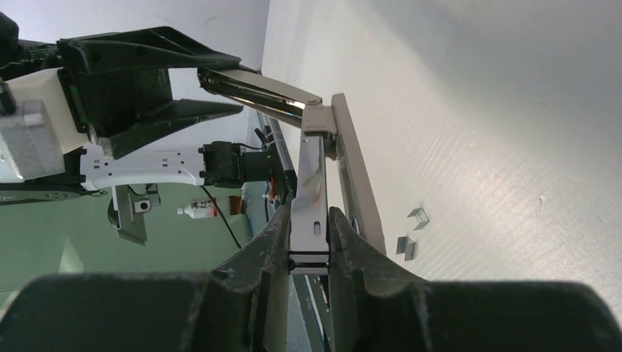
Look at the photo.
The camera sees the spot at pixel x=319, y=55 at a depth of 16.9 inches.
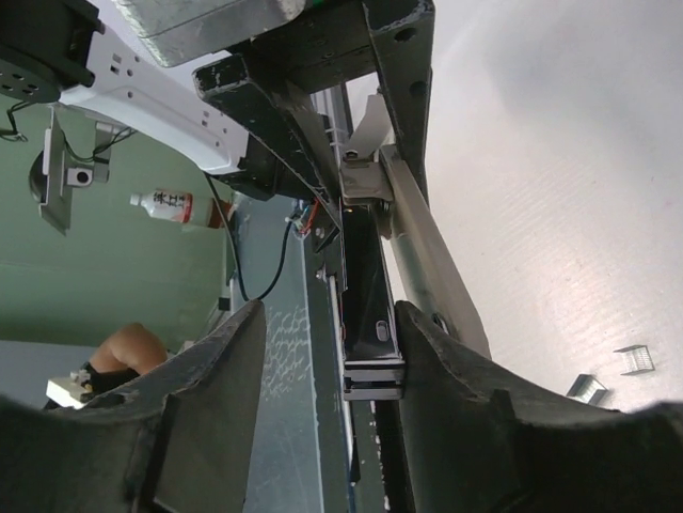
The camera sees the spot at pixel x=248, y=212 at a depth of 38.0 inches.
